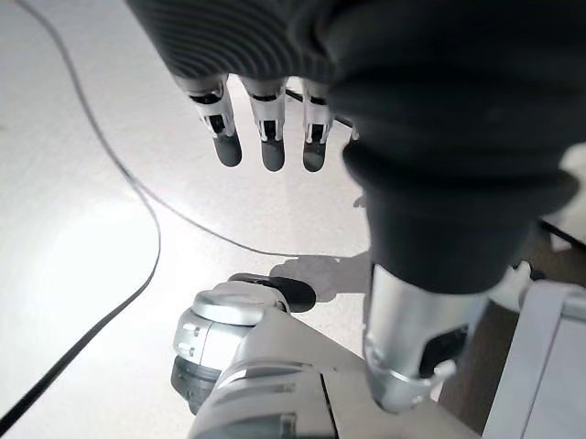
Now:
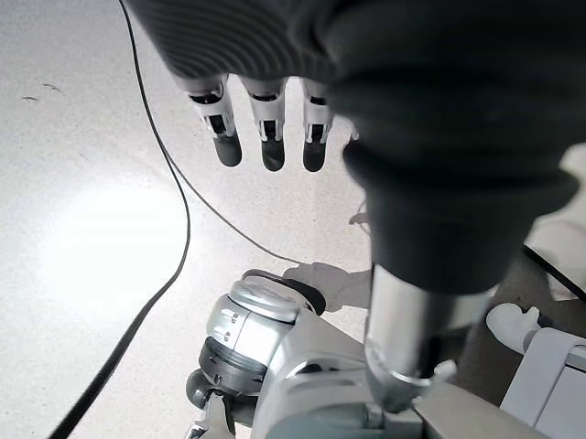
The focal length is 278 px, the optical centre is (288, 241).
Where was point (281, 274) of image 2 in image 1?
[267, 274]
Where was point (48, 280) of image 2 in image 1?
[30, 322]
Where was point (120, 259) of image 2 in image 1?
[99, 288]
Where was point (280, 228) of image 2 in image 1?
[257, 228]
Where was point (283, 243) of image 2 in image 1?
[262, 243]
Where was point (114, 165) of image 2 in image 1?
[76, 195]
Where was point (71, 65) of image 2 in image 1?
[14, 100]
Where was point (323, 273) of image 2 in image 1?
[308, 265]
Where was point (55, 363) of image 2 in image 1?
[53, 404]
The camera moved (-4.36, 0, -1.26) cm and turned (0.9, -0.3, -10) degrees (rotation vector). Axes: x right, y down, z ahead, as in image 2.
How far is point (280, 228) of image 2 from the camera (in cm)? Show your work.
In image 1: (257, 228)
Lens distortion: small
Corrected for the turn = (257, 228) rotated by (-0.9, 0.3, 10) degrees = (261, 227)
Disparity in x = 261 − 280 = -19 px
Pixels from centre = 261 − 288 = -27 px
Depth = (focal length × move right − pixels from centre × move ahead) ÷ disparity = (278 × (-4.36) − (-27) × (-1.26)) ÷ (-19) = (-1212.08 − 34.02) ÷ (-19) = -1246.1 ÷ (-19) = 65.6 cm
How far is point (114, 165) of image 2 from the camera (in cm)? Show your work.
In image 1: (76, 195)
Lens distortion: small
Corrected for the turn = (76, 195) rotated by (-0.9, 0.3, 10) degrees = (90, 164)
Disparity in x = 90 − 114 = -24 px
Pixels from centre = 90 − 288 = -198 px
Depth = (focal length × move right − pixels from centre × move ahead) ÷ disparity = (278 × (-4.36) − (-198) × (-1.26)) ÷ (-24) = (-1212.08 − 249.48) ÷ (-24) = -1461.56 ÷ (-24) = 60.9 cm
